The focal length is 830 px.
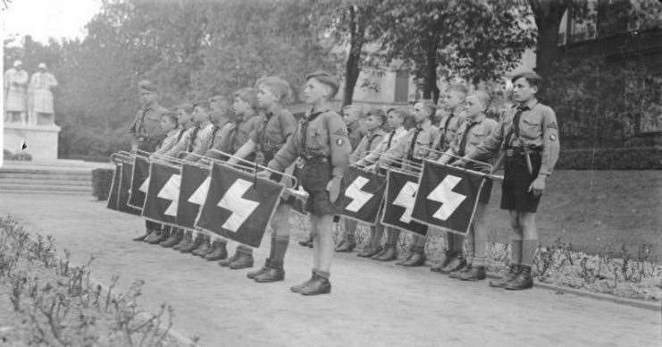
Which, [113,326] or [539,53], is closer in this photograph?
[113,326]

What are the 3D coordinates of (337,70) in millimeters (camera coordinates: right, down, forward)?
(254, -4191, 33531)

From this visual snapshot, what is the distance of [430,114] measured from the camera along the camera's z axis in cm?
1055

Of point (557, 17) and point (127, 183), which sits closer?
point (127, 183)

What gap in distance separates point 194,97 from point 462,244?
104 feet

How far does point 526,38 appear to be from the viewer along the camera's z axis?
2502cm

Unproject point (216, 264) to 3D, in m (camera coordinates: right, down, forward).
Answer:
(-1.36, 1.08, 9.80)

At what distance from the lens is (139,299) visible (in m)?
7.21

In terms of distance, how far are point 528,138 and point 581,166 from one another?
1500 centimetres

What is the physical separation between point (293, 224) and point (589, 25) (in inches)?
510

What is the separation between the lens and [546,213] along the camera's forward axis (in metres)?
18.8

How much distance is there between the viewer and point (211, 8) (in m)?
27.6

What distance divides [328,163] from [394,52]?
56.7 ft

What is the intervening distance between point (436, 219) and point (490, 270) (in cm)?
122

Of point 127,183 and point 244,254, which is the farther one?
point 127,183

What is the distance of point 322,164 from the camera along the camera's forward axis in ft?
25.4

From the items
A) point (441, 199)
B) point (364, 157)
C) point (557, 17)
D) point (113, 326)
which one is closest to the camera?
point (113, 326)

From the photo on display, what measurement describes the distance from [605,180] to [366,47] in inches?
540

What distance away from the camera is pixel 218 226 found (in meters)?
8.16

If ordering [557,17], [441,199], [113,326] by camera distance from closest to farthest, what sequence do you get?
1. [113,326]
2. [441,199]
3. [557,17]

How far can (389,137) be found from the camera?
11203mm

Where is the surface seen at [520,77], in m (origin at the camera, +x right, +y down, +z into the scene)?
(1.98, -1.01, 8.64)

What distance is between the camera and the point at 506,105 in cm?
1086
